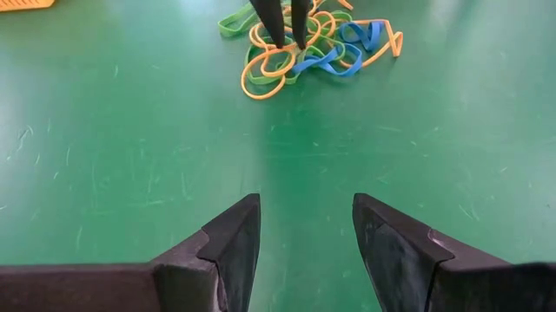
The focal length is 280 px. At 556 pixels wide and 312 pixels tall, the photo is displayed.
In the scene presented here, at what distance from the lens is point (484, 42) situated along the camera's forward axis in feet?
0.81

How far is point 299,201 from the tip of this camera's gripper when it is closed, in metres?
0.06

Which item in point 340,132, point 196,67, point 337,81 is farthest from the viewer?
point 196,67

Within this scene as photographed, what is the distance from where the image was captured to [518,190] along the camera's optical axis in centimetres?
16.6

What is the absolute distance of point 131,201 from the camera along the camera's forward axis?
0.18 metres

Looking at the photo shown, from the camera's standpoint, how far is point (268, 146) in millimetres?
196

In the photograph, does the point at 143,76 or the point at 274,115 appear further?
the point at 143,76

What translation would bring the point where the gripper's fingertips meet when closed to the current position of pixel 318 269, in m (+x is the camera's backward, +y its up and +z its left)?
(-0.039, -0.040, -0.010)

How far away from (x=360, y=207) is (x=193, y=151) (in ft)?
0.45

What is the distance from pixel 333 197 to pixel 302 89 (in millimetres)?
97

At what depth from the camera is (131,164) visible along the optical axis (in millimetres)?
195

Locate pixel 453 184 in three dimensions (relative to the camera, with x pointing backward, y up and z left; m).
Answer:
(-0.171, -0.016, -0.106)

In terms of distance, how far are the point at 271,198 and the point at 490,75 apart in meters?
0.20

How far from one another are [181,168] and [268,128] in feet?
0.22

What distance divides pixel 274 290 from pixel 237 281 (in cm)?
8.0

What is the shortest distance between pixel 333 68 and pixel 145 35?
0.637 ft

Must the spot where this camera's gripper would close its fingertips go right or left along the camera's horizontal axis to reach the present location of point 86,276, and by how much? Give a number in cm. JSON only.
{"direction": "left", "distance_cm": 3.5}

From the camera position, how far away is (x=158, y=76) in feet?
0.81

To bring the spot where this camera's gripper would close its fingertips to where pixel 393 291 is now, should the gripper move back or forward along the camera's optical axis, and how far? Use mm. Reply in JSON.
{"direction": "back", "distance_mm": 34}

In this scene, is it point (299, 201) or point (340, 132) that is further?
point (340, 132)

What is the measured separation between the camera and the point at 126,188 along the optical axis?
0.18 meters

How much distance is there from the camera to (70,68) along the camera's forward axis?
26.3 cm

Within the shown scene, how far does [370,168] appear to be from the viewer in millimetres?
181

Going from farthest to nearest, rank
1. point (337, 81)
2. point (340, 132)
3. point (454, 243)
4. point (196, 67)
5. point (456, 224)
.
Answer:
1. point (196, 67)
2. point (337, 81)
3. point (340, 132)
4. point (456, 224)
5. point (454, 243)

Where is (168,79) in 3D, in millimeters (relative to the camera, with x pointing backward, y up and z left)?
(-244, 69, 97)

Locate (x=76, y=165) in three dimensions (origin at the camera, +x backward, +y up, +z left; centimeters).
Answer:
(-19.8, -0.5, 14.5)

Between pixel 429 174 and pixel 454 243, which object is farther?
pixel 429 174
